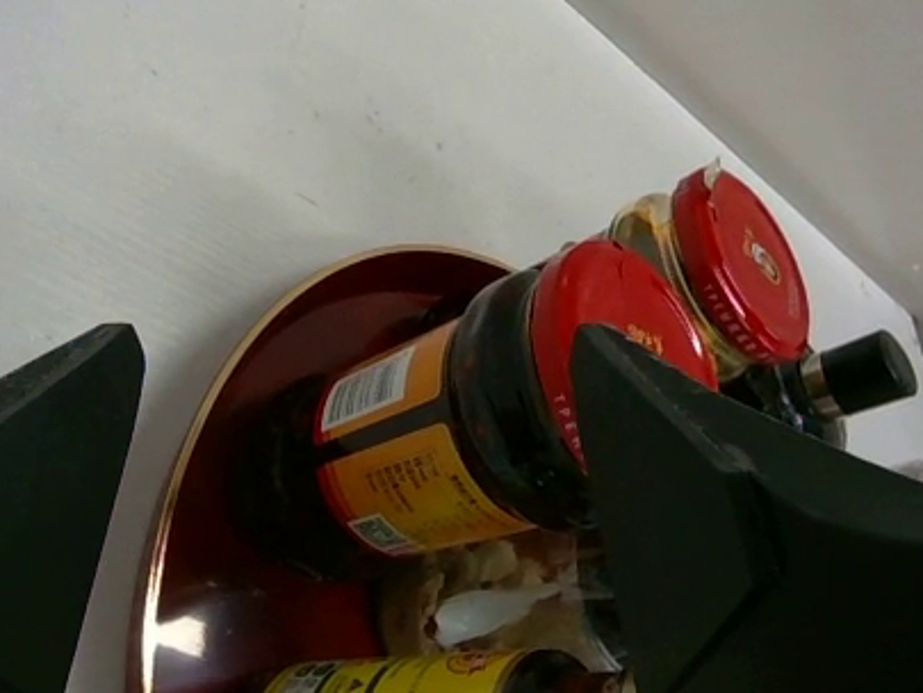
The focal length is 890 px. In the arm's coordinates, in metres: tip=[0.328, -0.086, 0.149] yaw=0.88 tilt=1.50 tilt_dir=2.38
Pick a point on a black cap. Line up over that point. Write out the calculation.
Black cap: pixel (864, 370)
Going straight down, the gripper lands at: (16, 523)
Offset right in the image ≈ 0.227 m
Offset up in the image ≈ 0.066 m
Image right, in the arm's axes = (cos(yaw), sin(yaw)) = (cos(0.88), sin(0.88)) = (0.637, 0.771)
Image up, in the arm's axes = (-sin(yaw), cos(yaw)) = (-0.771, 0.637)
Move = offset right × image right + offset up × image up = 0.227 × (0.637, 0.771) + 0.066 × (-0.771, 0.637) = (0.094, 0.217) m
New position = tip + move = (0.328, -0.086) + (0.094, 0.217) = (0.422, 0.131) m
Distance to move = √(0.094² + 0.217²) = 0.236 m
Lined up before moving (within 0.02 m)? 0.236 ≥ 0.02, so no
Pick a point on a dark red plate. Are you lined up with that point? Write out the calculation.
Dark red plate: pixel (222, 614)
Going straight down, the gripper lands at: (16, 523)
Offset right in the image ≈ 0.061 m
Offset up in the image ≈ -0.016 m
Image right, in the arm's axes = (cos(yaw), sin(yaw)) = (cos(0.88), sin(0.88)) = (0.637, 0.771)
Image up, in the arm's axes = (-sin(yaw), cos(yaw)) = (-0.771, 0.637)
Move = offset right × image right + offset up × image up = 0.061 × (0.637, 0.771) + (-0.016) × (-0.771, 0.637) = (0.051, 0.037) m
New position = tip + move = (0.328, -0.086) + (0.051, 0.037) = (0.379, -0.049) m
Distance to move = √(0.051² + 0.037²) = 0.063 m
Lined up (within 0.02 m)? 0.063 ≥ 0.02, so no
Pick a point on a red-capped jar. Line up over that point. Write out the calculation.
Red-capped jar: pixel (707, 233)
Going straight down, the gripper lands at: (16, 523)
Offset right in the image ≈ 0.130 m
Offset up in the image ≈ 0.079 m
Image right, in the arm's axes = (cos(yaw), sin(yaw)) = (cos(0.88), sin(0.88)) = (0.637, 0.771)
Image up, in the arm's axes = (-sin(yaw), cos(yaw)) = (-0.771, 0.637)
Move = offset right × image right + offset up × image up = 0.130 × (0.637, 0.771) + 0.079 × (-0.771, 0.637) = (0.022, 0.151) m
New position = tip + move = (0.328, -0.086) + (0.022, 0.151) = (0.350, 0.065) m
Distance to move = √(0.022² + 0.151²) = 0.153 m
Lined up before moving (within 0.02 m)? 0.153 ≥ 0.02, so no
